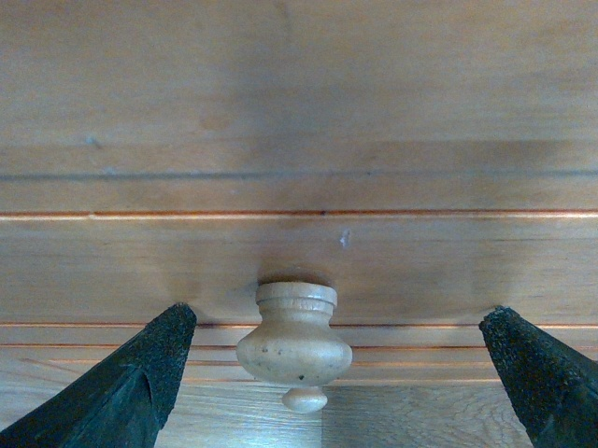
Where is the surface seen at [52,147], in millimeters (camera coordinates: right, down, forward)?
(-38, -13, 57)

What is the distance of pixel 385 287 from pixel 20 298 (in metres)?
0.094

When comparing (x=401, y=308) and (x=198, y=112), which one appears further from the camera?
(x=401, y=308)

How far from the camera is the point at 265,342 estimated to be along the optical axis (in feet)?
0.255

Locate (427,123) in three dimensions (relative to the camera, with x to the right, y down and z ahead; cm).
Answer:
(1.8, -1.5, 5.3)

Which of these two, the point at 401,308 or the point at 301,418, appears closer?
the point at 401,308

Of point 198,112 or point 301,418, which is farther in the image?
point 301,418

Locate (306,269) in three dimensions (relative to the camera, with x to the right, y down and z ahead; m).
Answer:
(0.002, 0.009, 0.080)

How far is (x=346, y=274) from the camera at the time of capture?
0.082 meters

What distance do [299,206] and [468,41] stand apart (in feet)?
0.105

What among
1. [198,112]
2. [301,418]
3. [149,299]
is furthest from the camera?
[301,418]

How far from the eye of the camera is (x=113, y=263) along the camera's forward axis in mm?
78

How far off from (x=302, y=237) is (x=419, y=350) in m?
0.096

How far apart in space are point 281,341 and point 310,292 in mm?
12

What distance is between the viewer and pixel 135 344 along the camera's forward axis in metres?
0.075

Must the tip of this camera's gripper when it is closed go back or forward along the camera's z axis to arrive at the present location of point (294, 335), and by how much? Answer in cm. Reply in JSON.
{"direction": "back", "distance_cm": 2.4}

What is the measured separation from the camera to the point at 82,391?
6.5cm

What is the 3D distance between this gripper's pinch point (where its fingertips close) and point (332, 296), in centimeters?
1.9

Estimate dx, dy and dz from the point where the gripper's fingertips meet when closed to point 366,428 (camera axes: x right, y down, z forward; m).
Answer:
(0.060, 0.180, 0.273)

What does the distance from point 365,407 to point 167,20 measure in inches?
16.06

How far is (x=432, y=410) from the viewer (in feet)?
1.246

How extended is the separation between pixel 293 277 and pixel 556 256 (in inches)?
2.14

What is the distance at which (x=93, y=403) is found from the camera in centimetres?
6.3

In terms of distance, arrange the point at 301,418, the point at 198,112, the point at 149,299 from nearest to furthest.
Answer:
the point at 198,112
the point at 149,299
the point at 301,418

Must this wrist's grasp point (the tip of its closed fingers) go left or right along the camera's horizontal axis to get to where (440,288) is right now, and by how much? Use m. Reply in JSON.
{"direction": "right", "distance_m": 0.026}

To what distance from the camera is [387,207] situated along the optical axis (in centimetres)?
6.0

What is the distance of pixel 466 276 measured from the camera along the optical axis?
8.4 cm
